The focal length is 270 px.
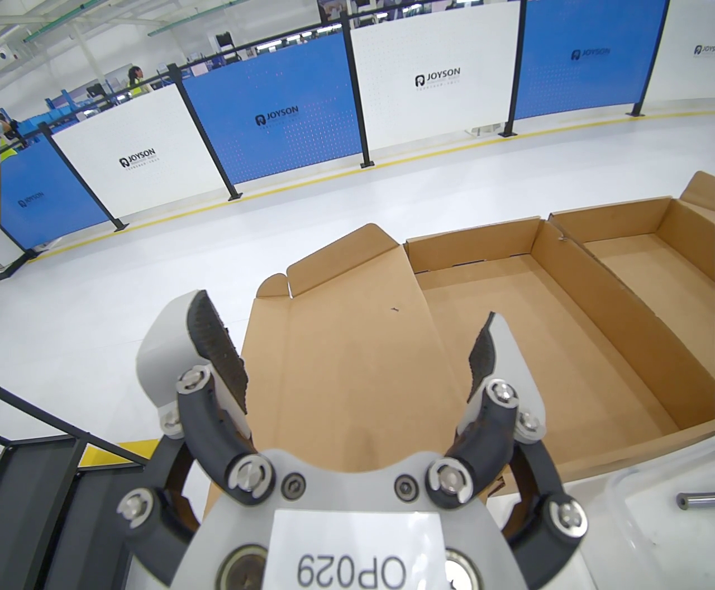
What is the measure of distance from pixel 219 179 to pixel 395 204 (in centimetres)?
184.0

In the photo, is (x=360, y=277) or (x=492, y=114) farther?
(x=492, y=114)

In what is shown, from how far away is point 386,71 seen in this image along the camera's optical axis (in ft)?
7.277

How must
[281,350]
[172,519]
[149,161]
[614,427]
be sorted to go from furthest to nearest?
1. [149,161]
2. [281,350]
3. [614,427]
4. [172,519]

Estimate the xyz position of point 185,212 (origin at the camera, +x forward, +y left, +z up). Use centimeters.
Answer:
(264.6, 163.4, 88.1)

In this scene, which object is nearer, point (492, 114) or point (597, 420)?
point (597, 420)

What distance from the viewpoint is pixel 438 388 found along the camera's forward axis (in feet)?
0.811

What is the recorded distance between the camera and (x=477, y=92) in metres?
2.329

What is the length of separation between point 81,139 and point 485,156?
3617 millimetres

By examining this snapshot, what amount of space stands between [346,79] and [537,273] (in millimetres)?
2669

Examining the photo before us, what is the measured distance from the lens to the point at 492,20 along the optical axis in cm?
192.3

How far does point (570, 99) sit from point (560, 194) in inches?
59.08

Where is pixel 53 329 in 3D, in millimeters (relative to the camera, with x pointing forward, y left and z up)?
(1733, 2053, -210)

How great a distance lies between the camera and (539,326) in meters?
0.339

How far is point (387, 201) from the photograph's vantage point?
207.8 centimetres

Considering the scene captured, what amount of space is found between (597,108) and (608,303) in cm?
357.5

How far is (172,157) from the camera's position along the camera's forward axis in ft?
8.017

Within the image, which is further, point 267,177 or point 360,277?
point 267,177

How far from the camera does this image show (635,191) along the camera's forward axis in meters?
1.620

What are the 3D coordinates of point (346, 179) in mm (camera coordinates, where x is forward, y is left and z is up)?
(2501, 3, 1130)

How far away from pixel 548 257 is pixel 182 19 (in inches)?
187.88

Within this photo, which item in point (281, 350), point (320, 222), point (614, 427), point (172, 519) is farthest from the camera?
point (320, 222)

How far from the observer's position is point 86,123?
2119 millimetres
